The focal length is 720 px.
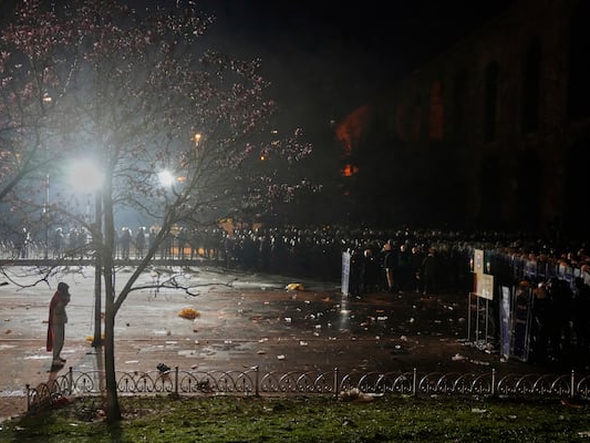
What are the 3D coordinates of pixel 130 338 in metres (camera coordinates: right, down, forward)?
(-3.72, 2.63, 16.08)

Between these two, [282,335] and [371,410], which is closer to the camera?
[371,410]

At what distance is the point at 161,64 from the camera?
12.0m

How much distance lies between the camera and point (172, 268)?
34.8 m

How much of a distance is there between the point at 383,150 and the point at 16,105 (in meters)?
37.6

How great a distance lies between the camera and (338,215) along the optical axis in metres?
47.4

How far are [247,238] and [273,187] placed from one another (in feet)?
10.5

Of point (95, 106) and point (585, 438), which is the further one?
point (95, 106)

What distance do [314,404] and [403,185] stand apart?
3796 cm

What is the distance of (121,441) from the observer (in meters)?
8.47

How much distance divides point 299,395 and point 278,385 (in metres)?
0.43

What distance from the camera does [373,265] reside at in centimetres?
2639

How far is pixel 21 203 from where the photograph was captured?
11042 mm

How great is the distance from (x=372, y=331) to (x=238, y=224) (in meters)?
31.6

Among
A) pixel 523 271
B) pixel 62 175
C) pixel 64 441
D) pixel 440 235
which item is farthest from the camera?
pixel 440 235

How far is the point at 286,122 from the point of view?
48778 millimetres

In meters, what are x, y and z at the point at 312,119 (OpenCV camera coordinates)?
(1.21, -6.99, 48.93)

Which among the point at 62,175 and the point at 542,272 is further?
the point at 542,272

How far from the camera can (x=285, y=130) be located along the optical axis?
160 feet

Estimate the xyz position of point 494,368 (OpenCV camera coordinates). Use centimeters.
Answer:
(381, 280, 1376)

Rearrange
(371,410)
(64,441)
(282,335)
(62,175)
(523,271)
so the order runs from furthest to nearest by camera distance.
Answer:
1. (523,271)
2. (282,335)
3. (62,175)
4. (371,410)
5. (64,441)

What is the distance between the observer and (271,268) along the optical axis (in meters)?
34.0

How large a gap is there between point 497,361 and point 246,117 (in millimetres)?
7041
